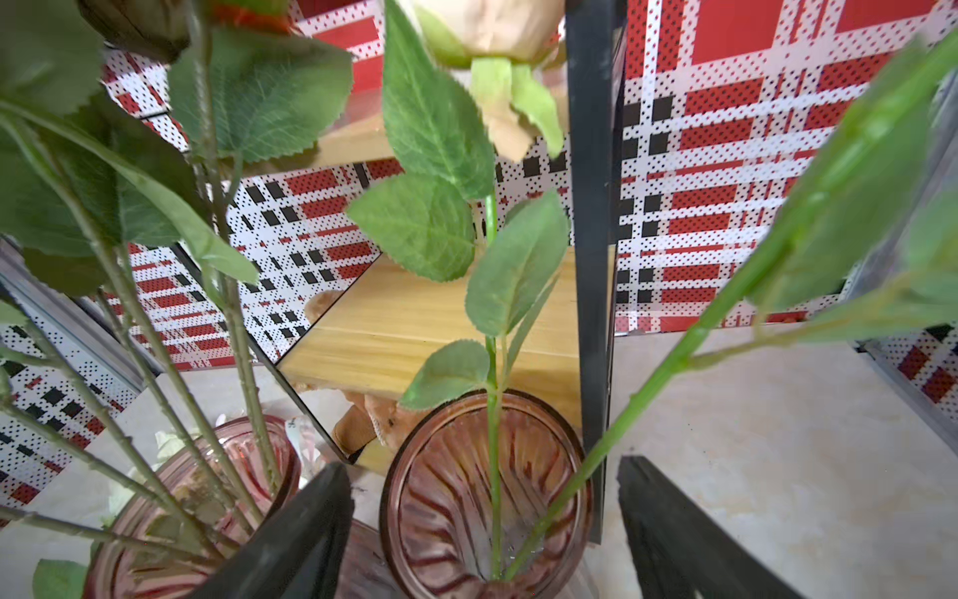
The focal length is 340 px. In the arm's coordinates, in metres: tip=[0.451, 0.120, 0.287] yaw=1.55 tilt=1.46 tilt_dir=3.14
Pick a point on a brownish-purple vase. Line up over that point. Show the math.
Brownish-purple vase: pixel (437, 506)
Where the gripper would land: (520, 585)
Offset right in the image ≈ -0.042 m
Offset up in the image ≈ 0.038 m
Image right, in the arm's axes = (cos(yaw), sin(yaw)) = (cos(1.55), sin(1.55)) = (0.021, 1.000)
Image up, in the arm's axes = (-sin(yaw), cos(yaw)) = (-1.000, 0.021)
Move = offset right × image right + offset up × image up = -0.042 × (0.021, 1.000) + 0.038 × (-1.000, 0.021) = (-0.039, -0.041) m
Target = tip + move = (0.451, 0.120) + (-0.039, -0.041) = (0.412, 0.079) m
Distance to move = √((-0.039)² + (-0.041)²) = 0.057 m
Lined up before the move (within 0.02 m)? 0.057 ≥ 0.02, so no
